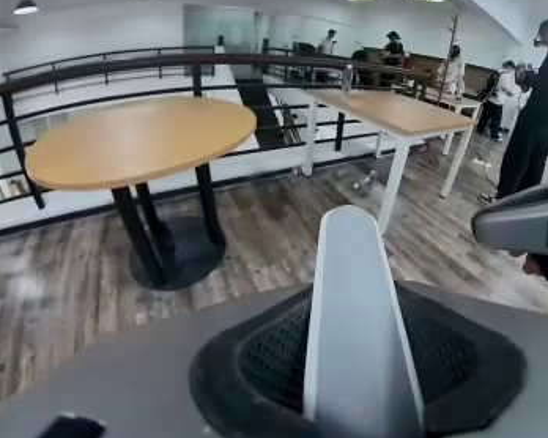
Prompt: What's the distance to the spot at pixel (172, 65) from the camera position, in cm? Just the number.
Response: 137.8

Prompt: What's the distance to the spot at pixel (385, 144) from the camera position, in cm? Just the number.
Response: 245.8

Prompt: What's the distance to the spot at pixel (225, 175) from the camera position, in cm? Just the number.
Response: 191.6

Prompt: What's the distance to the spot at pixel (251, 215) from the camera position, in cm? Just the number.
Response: 167.1

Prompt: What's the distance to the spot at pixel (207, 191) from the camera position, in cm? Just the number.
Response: 126.0

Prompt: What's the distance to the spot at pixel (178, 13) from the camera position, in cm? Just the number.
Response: 488.7

